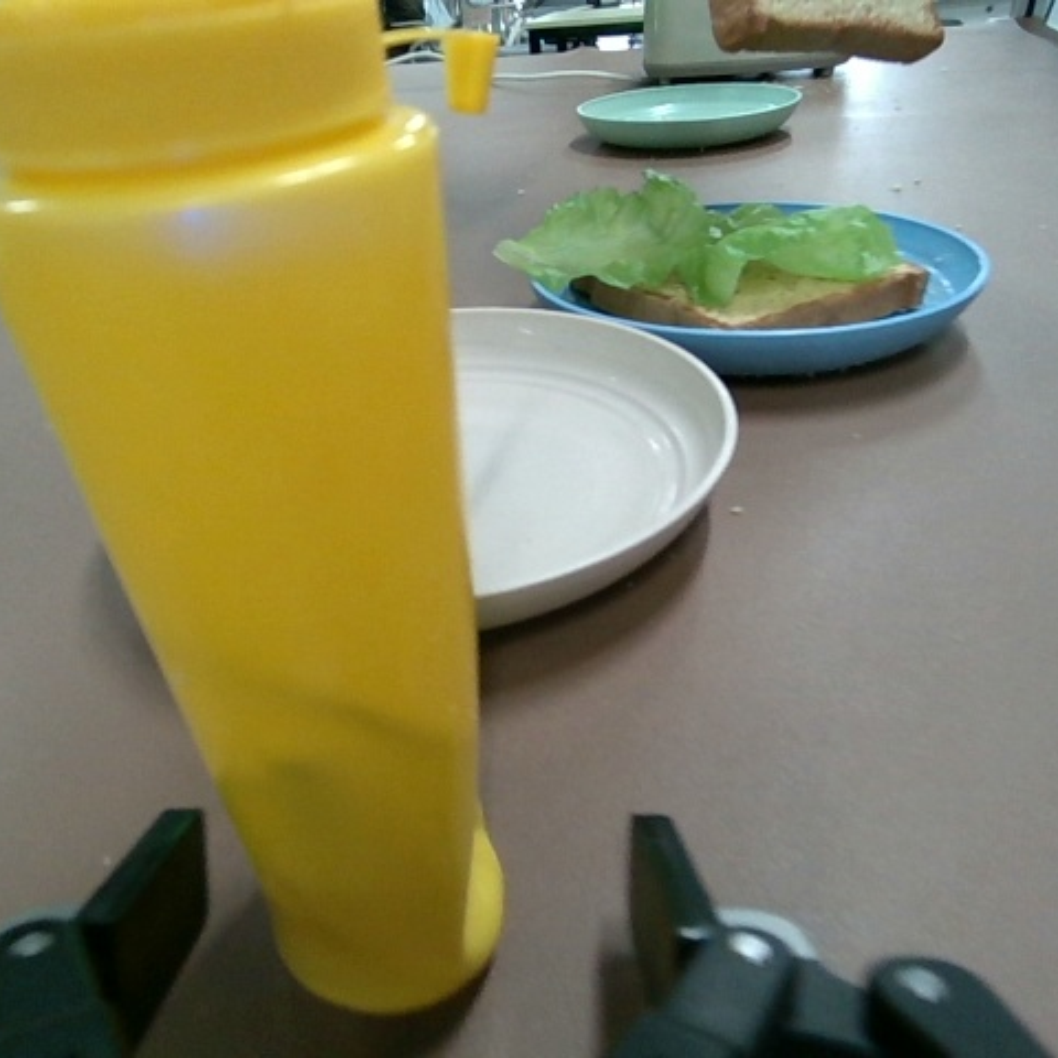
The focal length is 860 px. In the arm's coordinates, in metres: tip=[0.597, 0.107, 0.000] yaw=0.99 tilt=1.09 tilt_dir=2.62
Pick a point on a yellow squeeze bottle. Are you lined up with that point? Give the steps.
Yellow squeeze bottle: pixel (276, 508)
Where the gripper would land if lowered vertically: (428, 866)
Offset right in the image ≈ 0.000 m
Offset up in the image ≈ -0.029 m (as if seen from straight overhead; perspective puts the point's pixel above the landing spot)
Image right, in the arm's axes = (cos(yaw), sin(yaw)) = (cos(0.99), sin(0.99)) = (0.549, 0.836)
Image up, in the arm's axes = (-sin(yaw), cos(yaw)) = (-0.836, 0.549)
Move = offset right × image right + offset up × image up = 0.000 × (0.549, 0.836) + (-0.029) × (-0.836, 0.549) = (0.024, -0.016) m
Goal = tip + move = (0.597, 0.107) + (0.024, -0.016) = (0.621, 0.091) m
Length of the move = √(0.024² + (-0.016)²) = 0.029 m
Lined up (within 0.02 m)? 0.029 ≥ 0.02, so no
